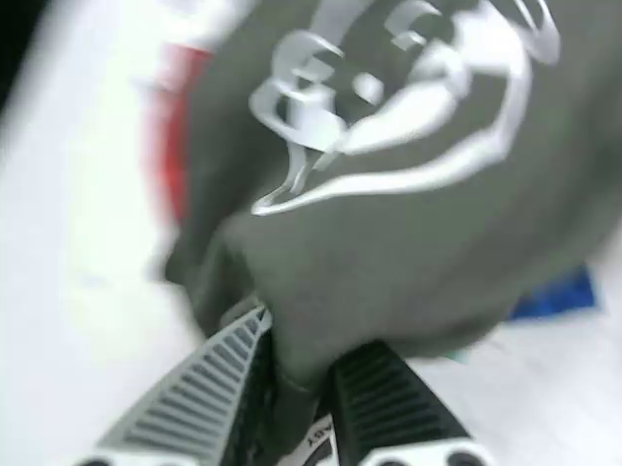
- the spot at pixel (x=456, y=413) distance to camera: 10.1 in
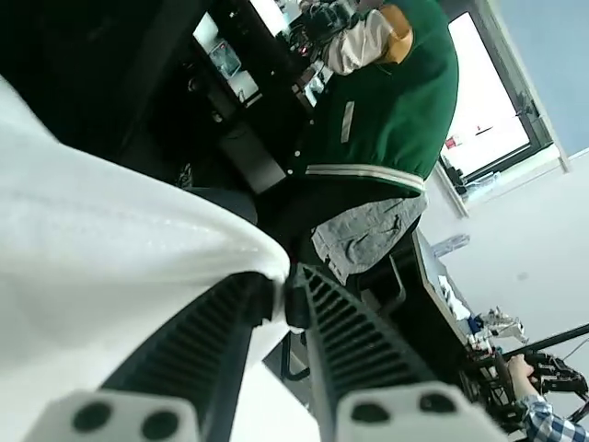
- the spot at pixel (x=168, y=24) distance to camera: 14.5 in
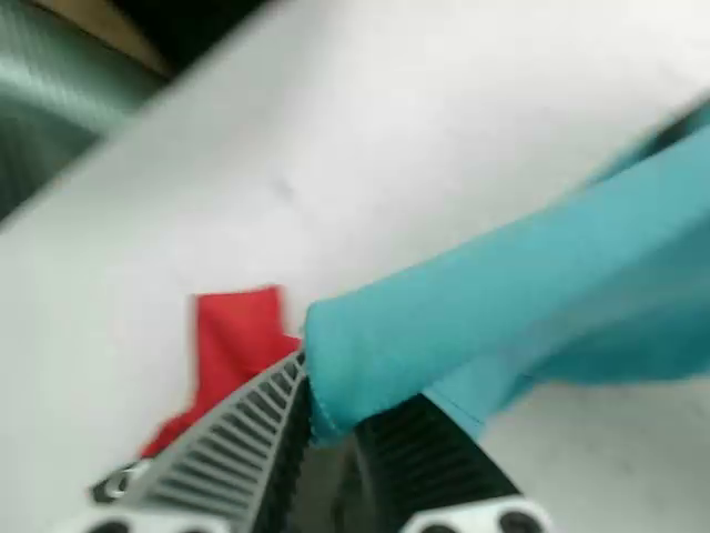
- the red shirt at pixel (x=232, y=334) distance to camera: 13.7 in
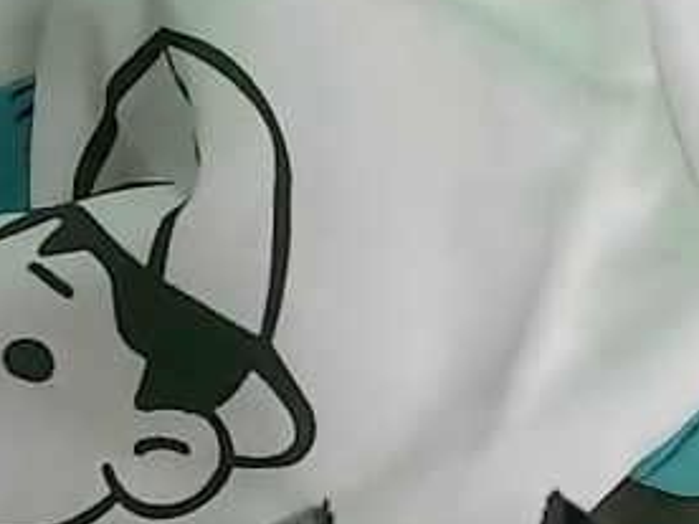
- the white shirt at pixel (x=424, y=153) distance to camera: 7.8 in
